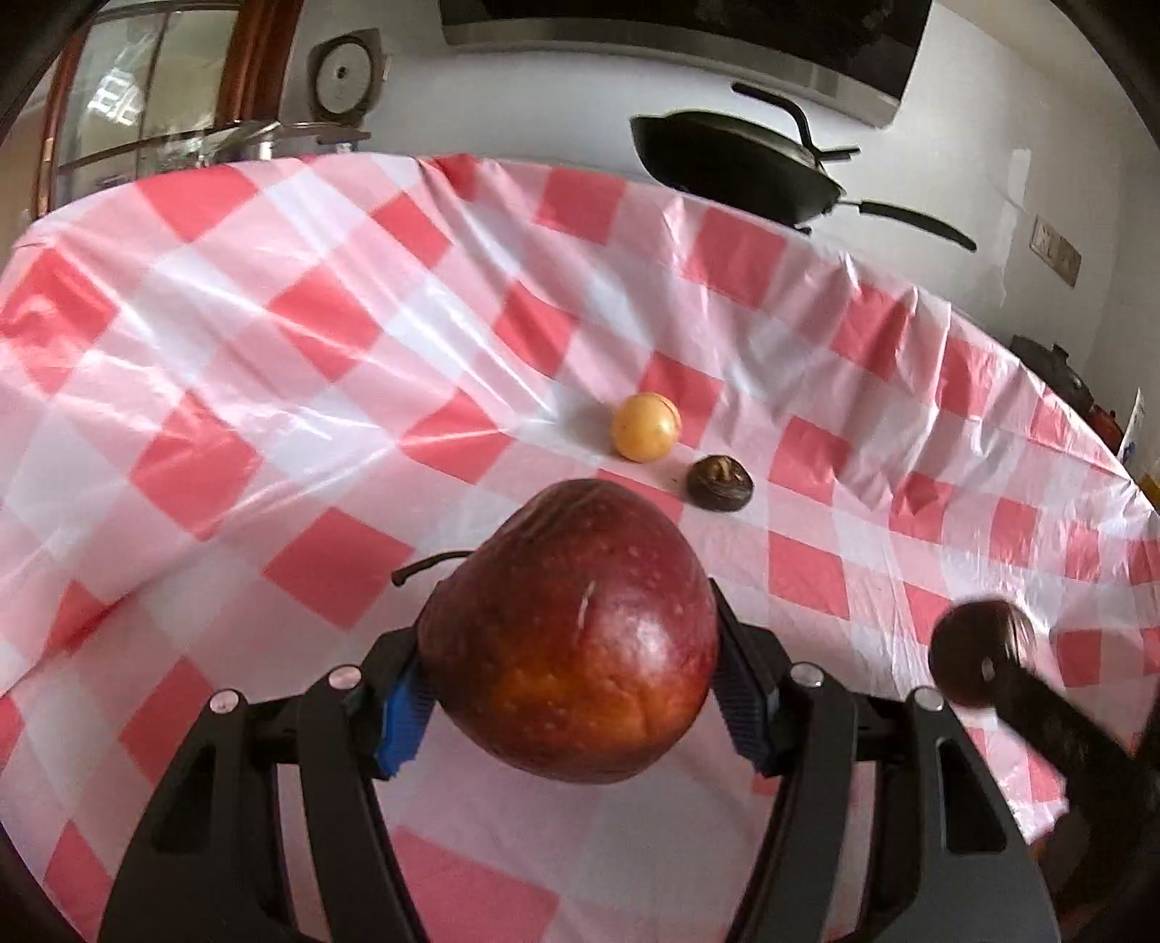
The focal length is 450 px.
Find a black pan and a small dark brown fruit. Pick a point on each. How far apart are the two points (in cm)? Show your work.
Black pan: pixel (740, 167), depth ≈ 40.5 cm
Small dark brown fruit: pixel (719, 484), depth ≈ 25.9 cm
Difference in the image plane ≈ 38.1 cm
Depth difference = 40.5 − 25.9 = 14.6 cm
Total distance = √(difference in the image plane² + depth difference²) = √(38.1² + 14.6²) = 40.8 cm
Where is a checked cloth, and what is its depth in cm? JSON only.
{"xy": [289, 362], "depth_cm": 18.2}
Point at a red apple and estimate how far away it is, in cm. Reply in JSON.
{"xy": [572, 632], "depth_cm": 6.4}
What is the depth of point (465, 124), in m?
0.72
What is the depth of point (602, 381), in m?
0.31
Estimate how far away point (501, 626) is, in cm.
6.5
